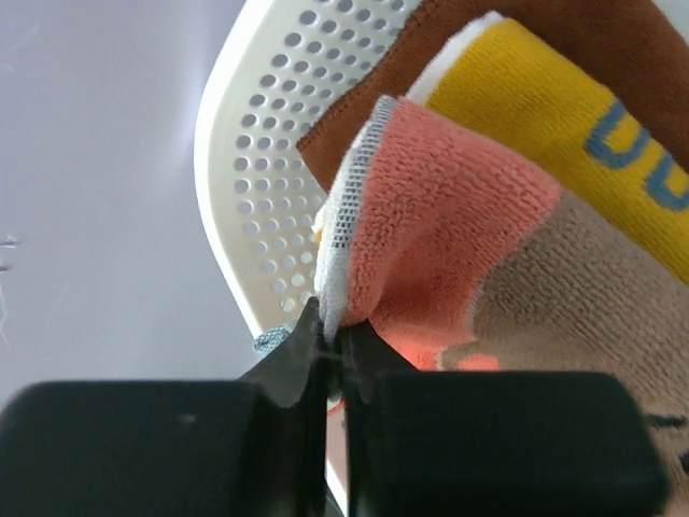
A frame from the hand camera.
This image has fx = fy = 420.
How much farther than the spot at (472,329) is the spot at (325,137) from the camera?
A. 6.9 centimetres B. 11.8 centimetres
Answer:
A.
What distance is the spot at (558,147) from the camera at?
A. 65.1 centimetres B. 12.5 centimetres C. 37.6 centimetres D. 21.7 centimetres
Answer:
B.
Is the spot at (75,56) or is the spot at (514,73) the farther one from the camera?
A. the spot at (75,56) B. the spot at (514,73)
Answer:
A.
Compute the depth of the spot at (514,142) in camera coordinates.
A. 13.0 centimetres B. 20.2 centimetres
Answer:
A.
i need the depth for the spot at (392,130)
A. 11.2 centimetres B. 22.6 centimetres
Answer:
A.
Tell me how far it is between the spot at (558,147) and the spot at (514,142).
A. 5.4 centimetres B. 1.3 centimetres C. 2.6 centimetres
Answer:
B.
